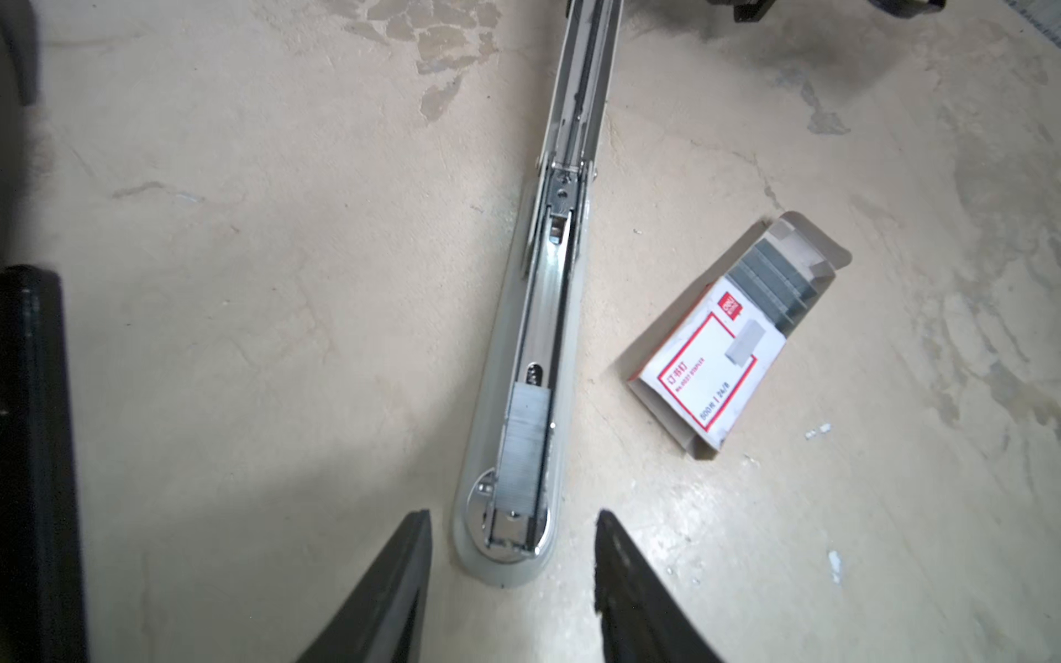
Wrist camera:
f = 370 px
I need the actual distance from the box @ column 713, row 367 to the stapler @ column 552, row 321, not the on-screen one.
Around 7.0 centimeters.
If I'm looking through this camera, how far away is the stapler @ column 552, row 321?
That's 14.9 centimeters.
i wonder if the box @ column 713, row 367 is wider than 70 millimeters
no
